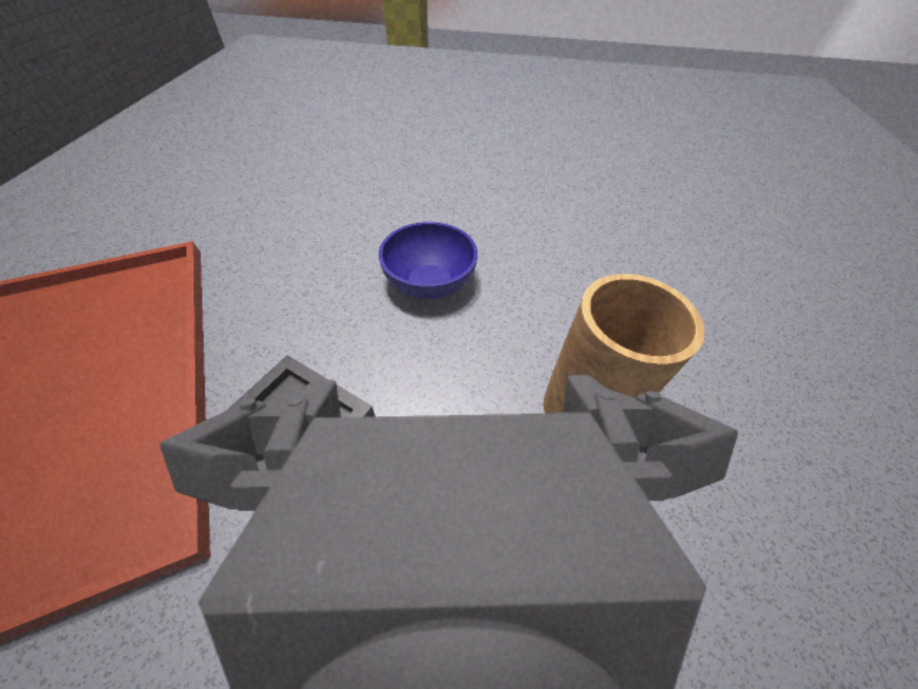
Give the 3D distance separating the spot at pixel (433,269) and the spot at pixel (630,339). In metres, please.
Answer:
0.19
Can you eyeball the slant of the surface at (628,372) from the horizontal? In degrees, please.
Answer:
90
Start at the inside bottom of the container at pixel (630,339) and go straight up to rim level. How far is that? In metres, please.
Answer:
0.10
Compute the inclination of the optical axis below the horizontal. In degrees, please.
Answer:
53
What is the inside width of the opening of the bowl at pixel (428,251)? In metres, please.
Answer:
0.08
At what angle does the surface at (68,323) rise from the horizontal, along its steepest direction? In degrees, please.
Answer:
0
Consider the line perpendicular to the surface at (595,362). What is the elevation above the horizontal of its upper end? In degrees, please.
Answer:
0
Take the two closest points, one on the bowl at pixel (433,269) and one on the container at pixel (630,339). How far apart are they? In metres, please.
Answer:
0.10
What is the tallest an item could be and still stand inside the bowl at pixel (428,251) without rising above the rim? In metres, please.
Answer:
0.03
